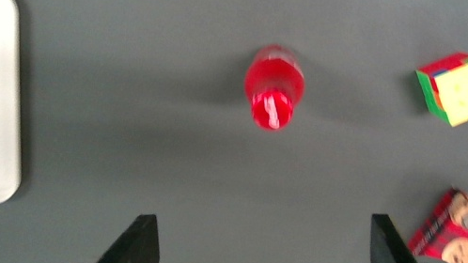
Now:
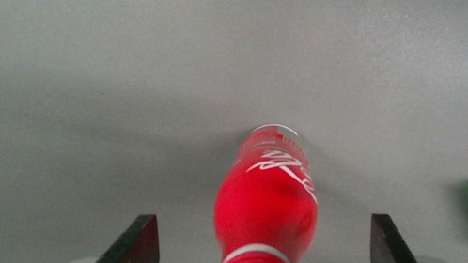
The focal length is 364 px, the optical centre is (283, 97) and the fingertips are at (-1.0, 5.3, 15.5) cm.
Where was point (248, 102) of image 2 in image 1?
[255, 30]
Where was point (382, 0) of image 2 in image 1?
out of view
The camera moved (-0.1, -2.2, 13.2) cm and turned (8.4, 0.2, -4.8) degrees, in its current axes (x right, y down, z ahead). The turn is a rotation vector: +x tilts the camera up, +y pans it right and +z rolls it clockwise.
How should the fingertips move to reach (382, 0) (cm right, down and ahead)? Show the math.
Match in image 1: out of view, so can't triangulate
Depth: about 27.8 cm
Right of the camera = (x - centre x) * depth / focal length = (382 - 283) * 27.8 / 364 = 7.6 cm
Down from the camera = (y - centre y) * depth / focal length = (0 - 97) * 27.8 / 364 = -7.4 cm
Offset = (right, down, depth) - fingertips = (7.6, -7.4, 27.8) - (-1.0, 5.3, 15.5) = (8.6, -12.7, 12.3) cm
Between the fingers? no
